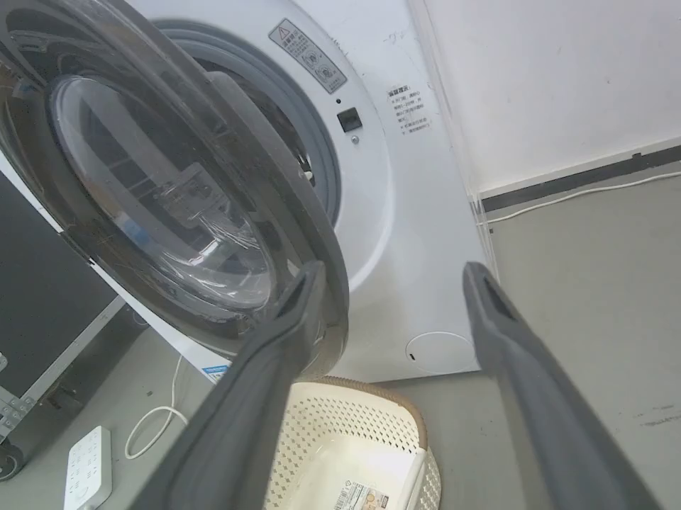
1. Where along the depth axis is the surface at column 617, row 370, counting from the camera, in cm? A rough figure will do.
49 centimeters.
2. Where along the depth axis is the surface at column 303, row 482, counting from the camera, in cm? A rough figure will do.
60 centimeters.
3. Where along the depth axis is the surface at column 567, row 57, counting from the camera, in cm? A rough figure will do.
70 centimeters.
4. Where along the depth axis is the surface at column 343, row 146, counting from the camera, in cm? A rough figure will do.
40 centimeters.
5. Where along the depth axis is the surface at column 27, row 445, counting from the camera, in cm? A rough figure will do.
114 centimeters.
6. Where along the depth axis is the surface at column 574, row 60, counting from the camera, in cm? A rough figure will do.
70 centimeters.
